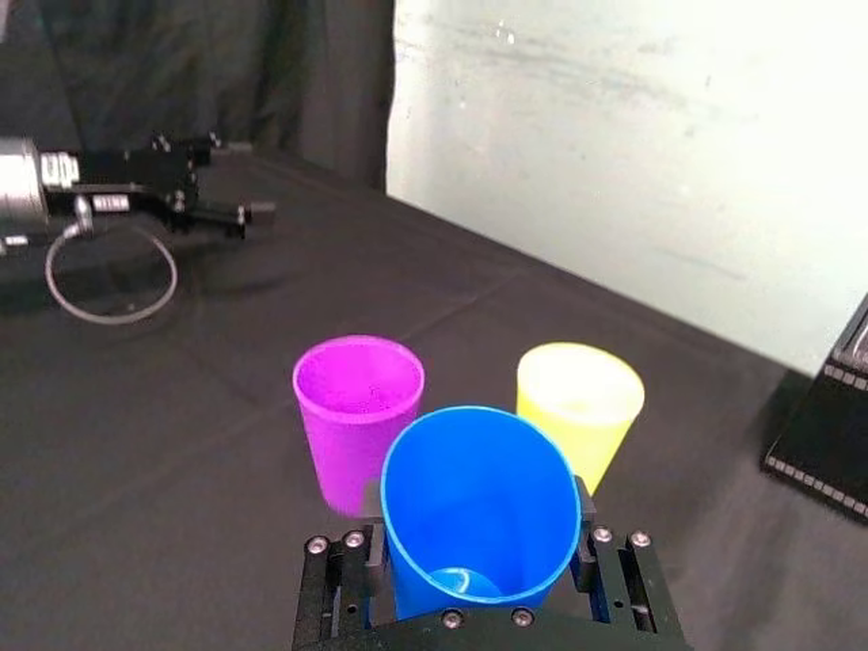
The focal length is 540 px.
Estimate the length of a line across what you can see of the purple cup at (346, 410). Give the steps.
True size: about 8.4 cm
Edge pixels: (318, 484), (376, 337)
Apparent size = sqrt((376 - 318)^2 + (484 - 337)^2) = 158 px
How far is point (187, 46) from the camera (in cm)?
74.7
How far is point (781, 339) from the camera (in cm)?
68.2
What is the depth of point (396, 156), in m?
1.05
